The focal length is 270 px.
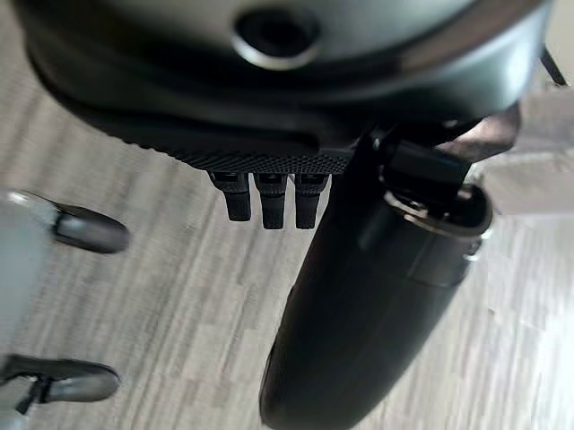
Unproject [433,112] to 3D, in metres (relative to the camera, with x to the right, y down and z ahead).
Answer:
(0.026, -0.022, 0.054)

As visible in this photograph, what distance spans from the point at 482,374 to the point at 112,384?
4.032ft

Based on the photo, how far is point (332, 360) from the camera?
2.48 inches

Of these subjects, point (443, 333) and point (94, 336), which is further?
point (443, 333)

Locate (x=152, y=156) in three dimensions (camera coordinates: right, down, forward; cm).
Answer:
(-29.6, -13.8, 54.4)

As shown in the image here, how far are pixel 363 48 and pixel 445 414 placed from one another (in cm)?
126.7

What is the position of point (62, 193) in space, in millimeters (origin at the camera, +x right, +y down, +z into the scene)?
(-426, -57, 486)

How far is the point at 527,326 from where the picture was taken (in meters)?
1.203

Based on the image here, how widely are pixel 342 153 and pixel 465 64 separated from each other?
0.029 m

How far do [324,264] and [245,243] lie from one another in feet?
1.943

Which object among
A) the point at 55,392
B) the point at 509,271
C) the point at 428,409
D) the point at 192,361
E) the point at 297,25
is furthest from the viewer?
the point at 509,271

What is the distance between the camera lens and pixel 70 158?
489 mm

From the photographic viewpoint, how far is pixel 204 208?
59.5 cm

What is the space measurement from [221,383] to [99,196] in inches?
18.58

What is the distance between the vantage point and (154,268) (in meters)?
0.553

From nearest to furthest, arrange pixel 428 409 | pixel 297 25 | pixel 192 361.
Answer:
pixel 297 25
pixel 192 361
pixel 428 409

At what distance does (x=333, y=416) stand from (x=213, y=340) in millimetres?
615

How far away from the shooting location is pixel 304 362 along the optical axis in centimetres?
6.5

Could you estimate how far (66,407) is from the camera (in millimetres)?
487

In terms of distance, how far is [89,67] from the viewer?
47mm

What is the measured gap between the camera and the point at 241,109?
55 mm

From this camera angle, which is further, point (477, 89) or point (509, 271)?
point (509, 271)

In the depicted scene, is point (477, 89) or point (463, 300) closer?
point (477, 89)
